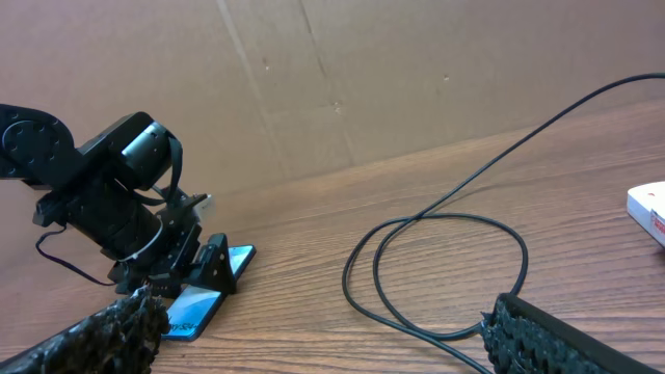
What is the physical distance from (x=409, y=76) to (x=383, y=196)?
208 mm

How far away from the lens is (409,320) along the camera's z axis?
29.9 cm

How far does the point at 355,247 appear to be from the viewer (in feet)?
1.375

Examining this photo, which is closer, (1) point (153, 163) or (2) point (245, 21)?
(1) point (153, 163)

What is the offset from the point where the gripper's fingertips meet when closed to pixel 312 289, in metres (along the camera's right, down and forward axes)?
(-0.019, 0.083, 0.286)

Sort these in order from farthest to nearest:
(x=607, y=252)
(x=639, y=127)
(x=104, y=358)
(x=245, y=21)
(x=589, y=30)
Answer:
(x=245, y=21) → (x=589, y=30) → (x=639, y=127) → (x=607, y=252) → (x=104, y=358)

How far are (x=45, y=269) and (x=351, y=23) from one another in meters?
0.840

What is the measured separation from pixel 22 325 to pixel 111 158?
0.456 meters

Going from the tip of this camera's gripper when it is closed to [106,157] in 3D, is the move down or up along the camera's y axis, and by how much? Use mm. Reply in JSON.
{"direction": "up", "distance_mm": 62}

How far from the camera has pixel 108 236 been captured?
1.078 ft

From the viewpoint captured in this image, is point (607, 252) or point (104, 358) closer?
point (104, 358)

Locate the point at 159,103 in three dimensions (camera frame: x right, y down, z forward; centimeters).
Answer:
(-34.9, -16.8, 68.8)

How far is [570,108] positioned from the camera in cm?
50.3

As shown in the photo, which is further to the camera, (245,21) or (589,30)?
(245,21)

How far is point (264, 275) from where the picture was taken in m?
0.434

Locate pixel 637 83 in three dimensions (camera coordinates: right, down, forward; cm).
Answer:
(44.6, -14.7, 48.4)

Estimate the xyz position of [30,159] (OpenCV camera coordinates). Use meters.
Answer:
(-0.241, -0.021, 0.269)

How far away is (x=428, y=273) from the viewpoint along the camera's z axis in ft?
1.114

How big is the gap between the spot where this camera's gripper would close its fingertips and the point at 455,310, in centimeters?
23.7

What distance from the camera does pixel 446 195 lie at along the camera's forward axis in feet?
1.452

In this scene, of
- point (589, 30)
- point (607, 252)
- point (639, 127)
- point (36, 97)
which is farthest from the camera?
point (36, 97)

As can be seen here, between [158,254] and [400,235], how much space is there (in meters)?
0.276

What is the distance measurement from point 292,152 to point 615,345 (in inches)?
21.49

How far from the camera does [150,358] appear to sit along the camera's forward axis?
0.087m

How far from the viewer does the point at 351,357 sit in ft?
0.943

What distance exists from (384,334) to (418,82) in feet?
1.336

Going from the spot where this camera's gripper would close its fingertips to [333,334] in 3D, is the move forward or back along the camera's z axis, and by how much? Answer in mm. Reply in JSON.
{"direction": "forward", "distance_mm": 221}
